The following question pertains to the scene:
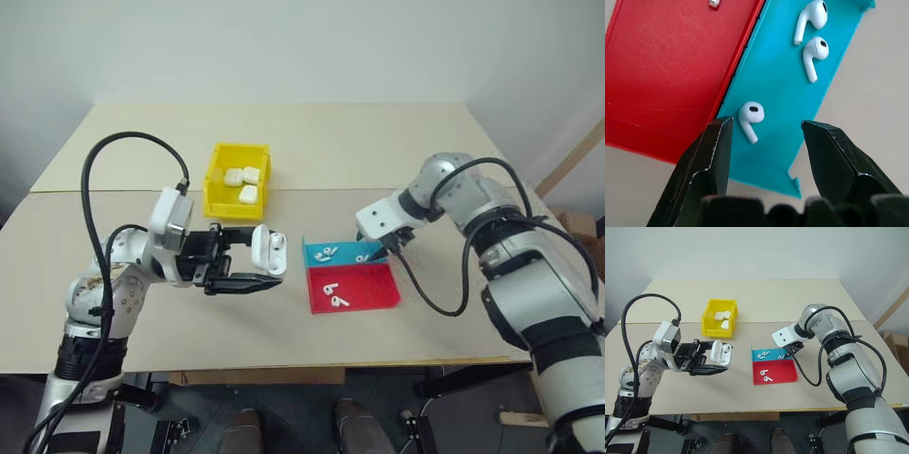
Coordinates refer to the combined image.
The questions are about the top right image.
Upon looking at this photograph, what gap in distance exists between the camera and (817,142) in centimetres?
8.5

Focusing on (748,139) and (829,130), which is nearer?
(829,130)

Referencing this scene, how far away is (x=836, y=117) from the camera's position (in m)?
0.142

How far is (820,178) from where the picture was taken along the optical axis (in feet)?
0.267

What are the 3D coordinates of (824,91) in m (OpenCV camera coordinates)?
(0.054, -0.018, 0.145)

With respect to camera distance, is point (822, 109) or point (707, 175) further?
point (822, 109)

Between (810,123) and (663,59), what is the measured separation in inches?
3.87

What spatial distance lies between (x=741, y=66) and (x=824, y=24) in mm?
65

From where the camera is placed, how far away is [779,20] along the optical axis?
12.8 cm

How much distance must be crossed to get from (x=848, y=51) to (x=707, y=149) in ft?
0.404

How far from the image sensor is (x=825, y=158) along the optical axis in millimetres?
77

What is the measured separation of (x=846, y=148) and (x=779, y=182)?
2.95 inches

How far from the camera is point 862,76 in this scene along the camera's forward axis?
141 millimetres

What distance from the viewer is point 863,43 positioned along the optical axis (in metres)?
0.137

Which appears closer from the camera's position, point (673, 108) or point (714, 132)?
point (714, 132)

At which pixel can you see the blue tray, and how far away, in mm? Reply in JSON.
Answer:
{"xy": [780, 90], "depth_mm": 137}

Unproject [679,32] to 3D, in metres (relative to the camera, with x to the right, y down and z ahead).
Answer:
(-0.047, -0.051, 0.119)

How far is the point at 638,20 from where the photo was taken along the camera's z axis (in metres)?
0.112
